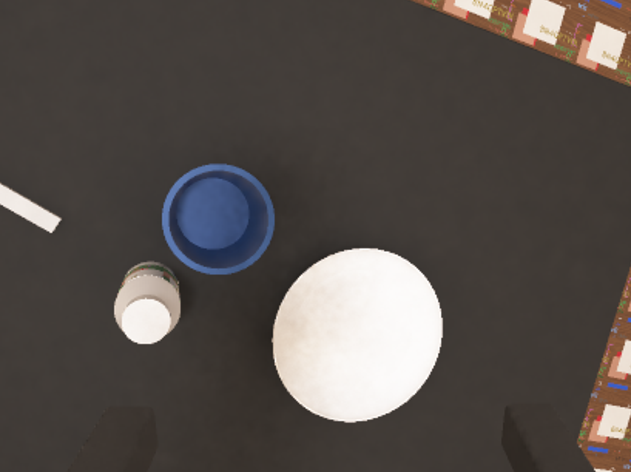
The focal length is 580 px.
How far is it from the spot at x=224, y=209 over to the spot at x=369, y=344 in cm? Around 18 centimeters.
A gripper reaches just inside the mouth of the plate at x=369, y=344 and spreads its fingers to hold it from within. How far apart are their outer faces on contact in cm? Around 15 centimeters.
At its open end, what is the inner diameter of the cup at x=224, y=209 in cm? Around 7 centimeters.
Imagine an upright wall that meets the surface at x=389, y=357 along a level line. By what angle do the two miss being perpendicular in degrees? Around 0°.
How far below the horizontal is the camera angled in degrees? Around 75°.
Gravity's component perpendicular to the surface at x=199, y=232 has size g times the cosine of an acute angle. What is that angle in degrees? Around 0°.
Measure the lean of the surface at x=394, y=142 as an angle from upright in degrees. Around 90°.
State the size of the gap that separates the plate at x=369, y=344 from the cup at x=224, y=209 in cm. Around 5 centimeters.
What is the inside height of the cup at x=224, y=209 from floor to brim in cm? Around 6 centimeters.
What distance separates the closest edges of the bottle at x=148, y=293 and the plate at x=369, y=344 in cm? Around 8 centimeters.
